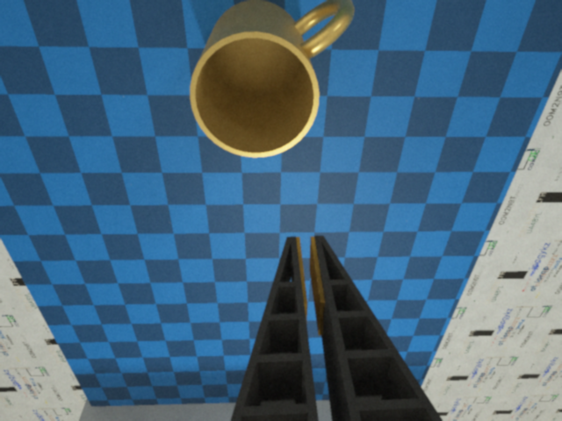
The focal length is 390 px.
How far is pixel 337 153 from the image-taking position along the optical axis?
0.358m

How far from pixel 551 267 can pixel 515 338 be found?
0.415 m

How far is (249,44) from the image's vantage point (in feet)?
0.968

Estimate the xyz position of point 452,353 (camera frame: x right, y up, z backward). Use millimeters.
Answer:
(738, -617, -1673)

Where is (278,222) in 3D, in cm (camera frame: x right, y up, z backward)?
(-0.2, -1.2, -40.4)

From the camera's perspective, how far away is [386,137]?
0.350 meters

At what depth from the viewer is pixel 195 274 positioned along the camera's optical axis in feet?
1.459

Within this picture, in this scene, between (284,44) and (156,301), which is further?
(156,301)

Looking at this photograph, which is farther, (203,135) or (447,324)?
(447,324)

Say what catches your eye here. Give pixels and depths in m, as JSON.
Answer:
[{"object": "mug", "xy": [262, 75], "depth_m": 0.310}]

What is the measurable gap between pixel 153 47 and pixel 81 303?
1.064 feet

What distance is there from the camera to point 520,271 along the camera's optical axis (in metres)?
1.380

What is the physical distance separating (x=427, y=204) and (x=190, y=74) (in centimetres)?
26.0

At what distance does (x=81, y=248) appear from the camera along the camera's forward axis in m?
0.415

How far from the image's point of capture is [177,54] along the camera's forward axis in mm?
301

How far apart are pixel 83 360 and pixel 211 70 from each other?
45.8 centimetres

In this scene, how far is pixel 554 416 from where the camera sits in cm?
205.7

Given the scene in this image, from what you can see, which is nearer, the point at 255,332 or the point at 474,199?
the point at 474,199
